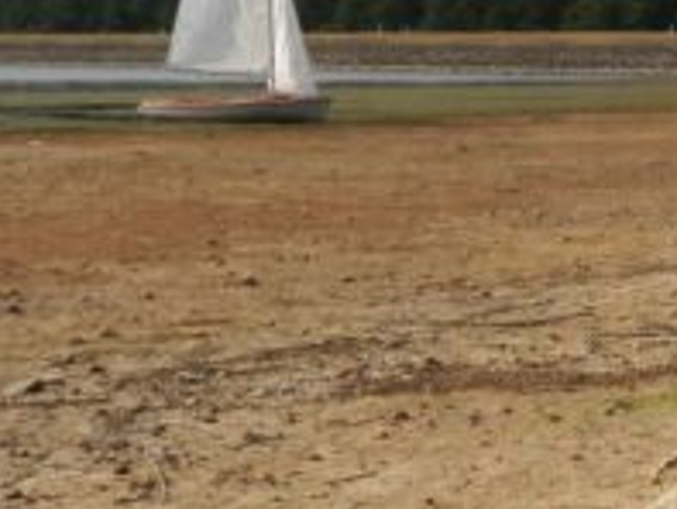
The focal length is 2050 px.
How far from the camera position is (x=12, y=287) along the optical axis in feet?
49.7

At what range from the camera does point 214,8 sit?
41.1 metres

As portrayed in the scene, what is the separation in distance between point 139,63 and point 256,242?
6354 cm

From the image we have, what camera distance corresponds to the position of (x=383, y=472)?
878 cm

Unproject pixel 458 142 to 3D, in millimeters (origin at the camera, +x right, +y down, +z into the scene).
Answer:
(1818, -1695, 31199)

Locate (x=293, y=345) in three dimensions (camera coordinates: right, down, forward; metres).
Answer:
(-0.25, 0.54, 12.33)

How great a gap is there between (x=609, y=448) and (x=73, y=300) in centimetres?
627

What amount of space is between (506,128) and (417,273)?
19.0m

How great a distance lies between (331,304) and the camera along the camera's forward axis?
46.2ft

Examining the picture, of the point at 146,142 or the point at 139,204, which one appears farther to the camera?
the point at 146,142

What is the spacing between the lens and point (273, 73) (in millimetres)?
39214

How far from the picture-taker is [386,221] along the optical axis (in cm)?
1959

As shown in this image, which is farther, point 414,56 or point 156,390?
point 414,56

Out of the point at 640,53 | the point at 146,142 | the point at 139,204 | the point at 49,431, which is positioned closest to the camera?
the point at 49,431

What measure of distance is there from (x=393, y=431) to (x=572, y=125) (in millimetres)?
26115

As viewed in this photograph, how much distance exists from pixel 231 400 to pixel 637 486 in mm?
3073

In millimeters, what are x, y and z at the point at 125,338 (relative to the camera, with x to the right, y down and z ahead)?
(-1260, 509, 12707)

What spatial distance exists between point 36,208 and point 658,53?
184ft

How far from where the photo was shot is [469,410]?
1000 centimetres

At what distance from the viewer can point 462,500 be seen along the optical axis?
813 cm

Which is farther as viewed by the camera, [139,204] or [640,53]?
[640,53]

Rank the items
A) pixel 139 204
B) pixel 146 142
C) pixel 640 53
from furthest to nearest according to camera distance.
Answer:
1. pixel 640 53
2. pixel 146 142
3. pixel 139 204

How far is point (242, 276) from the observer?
15.6 m
